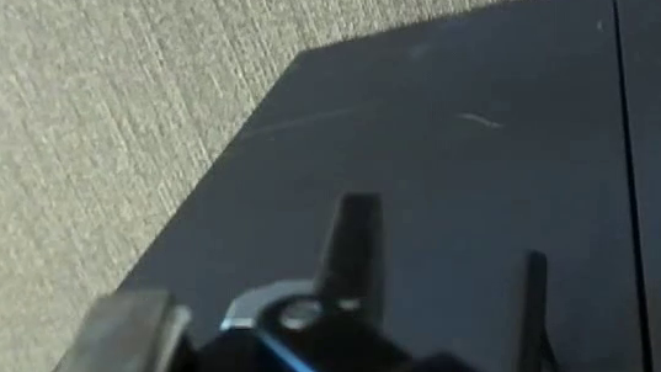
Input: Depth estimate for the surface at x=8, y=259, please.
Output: 53.7 in
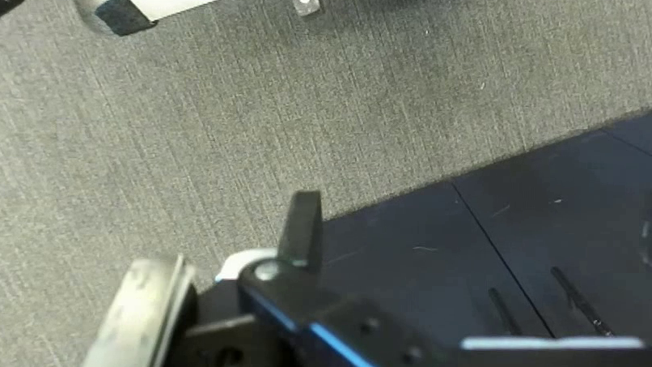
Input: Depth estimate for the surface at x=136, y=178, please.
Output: 52.5 in
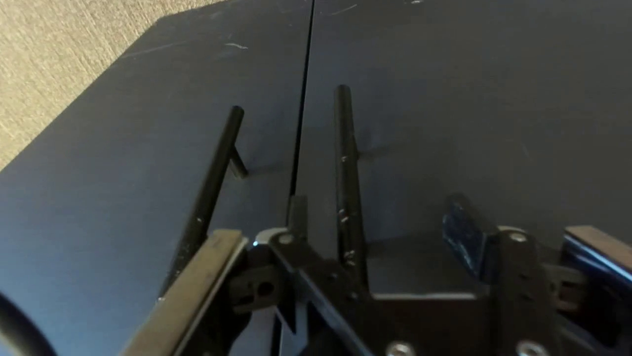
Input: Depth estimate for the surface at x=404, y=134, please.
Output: 10.1 in
